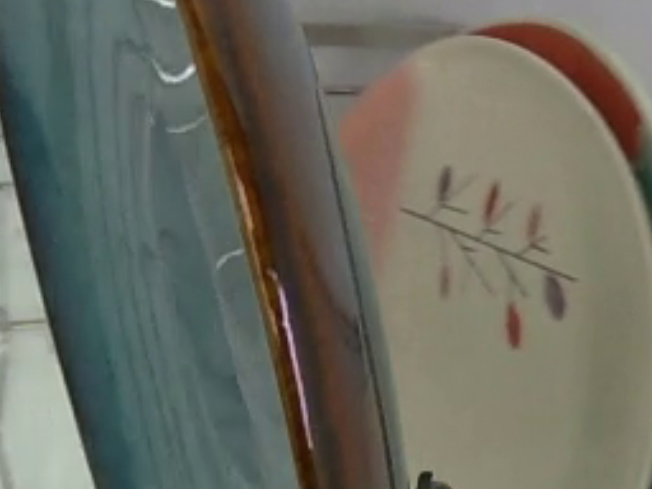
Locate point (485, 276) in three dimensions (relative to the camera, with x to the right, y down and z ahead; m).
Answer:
(0.051, 0.010, 0.315)

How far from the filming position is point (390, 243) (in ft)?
1.209

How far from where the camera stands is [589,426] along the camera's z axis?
264mm

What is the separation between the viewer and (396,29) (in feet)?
1.293

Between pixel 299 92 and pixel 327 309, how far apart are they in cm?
2.3

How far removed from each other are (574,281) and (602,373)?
2.9 cm

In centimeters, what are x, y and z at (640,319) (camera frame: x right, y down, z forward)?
(8.2, 1.9, 25.3)

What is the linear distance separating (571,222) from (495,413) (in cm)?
6.4

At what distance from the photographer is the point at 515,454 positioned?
290mm

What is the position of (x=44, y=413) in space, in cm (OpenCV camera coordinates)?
(-11.5, 7.0, 41.1)

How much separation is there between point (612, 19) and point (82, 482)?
0.917ft

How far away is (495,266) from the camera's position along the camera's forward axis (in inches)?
12.26

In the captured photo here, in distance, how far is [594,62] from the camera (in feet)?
0.913

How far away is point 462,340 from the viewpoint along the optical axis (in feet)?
1.058

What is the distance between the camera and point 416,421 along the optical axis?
0.339m

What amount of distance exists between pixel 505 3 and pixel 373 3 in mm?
50

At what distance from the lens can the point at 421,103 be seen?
357 millimetres
